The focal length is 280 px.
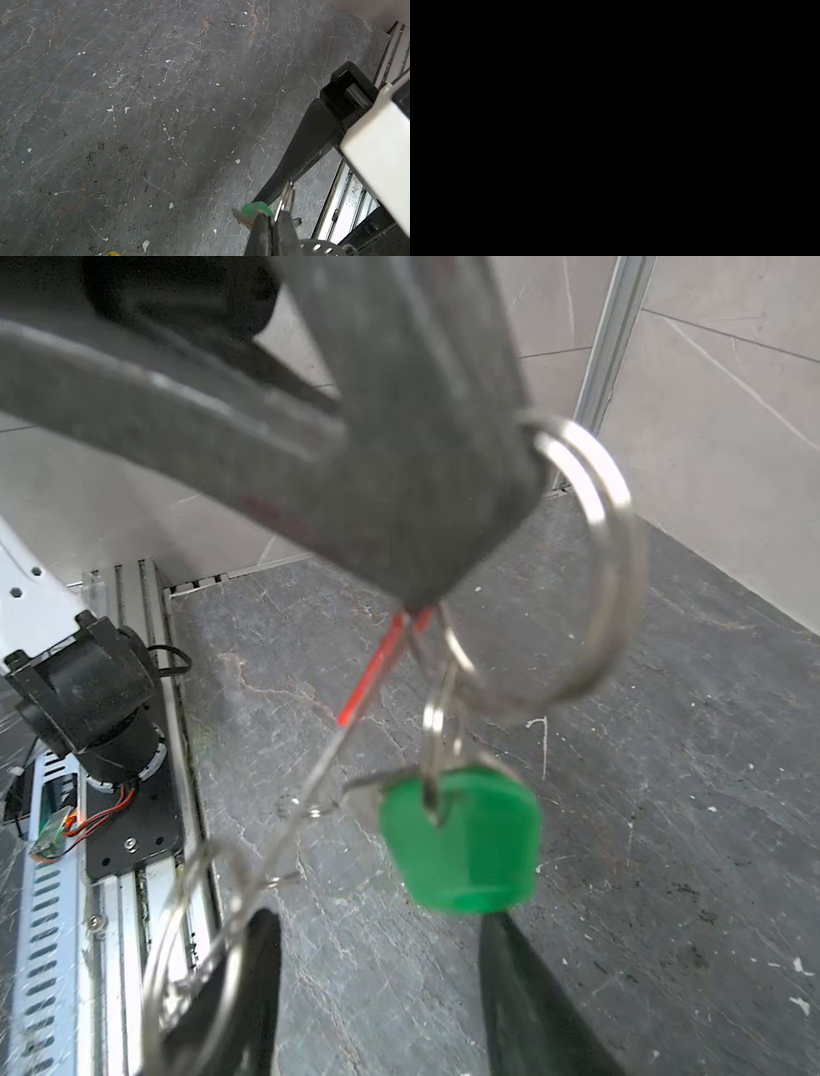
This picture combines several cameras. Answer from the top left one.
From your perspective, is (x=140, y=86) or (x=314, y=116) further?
(x=140, y=86)

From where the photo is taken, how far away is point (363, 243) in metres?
0.14

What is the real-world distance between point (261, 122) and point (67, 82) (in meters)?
0.34

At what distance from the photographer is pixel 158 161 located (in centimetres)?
47.6

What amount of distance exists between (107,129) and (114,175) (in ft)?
0.24

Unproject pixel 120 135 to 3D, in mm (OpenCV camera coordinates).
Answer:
(-126, 5, 495)

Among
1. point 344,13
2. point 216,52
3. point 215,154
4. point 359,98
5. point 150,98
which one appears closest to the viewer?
point 359,98

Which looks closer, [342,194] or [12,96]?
[342,194]

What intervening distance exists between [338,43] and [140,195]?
483 mm

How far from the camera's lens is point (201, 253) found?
0.42m

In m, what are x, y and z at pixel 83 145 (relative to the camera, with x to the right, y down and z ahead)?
(-0.175, 0.018, 0.490)

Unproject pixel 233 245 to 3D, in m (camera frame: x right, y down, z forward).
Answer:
(0.045, 0.150, 0.425)

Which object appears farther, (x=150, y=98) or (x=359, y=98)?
(x=150, y=98)

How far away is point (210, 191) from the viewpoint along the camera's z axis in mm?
455

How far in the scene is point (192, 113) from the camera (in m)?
0.51

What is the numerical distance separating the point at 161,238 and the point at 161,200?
1.85 inches

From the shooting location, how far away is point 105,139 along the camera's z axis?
0.49 m

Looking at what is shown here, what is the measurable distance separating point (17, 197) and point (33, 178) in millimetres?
25

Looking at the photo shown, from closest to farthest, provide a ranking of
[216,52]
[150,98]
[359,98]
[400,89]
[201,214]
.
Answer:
[400,89] < [359,98] < [201,214] < [150,98] < [216,52]

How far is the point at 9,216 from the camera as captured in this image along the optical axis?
1.493 ft

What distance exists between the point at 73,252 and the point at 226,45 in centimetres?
38.4

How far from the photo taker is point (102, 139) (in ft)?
1.62

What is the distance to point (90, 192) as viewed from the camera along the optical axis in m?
0.46
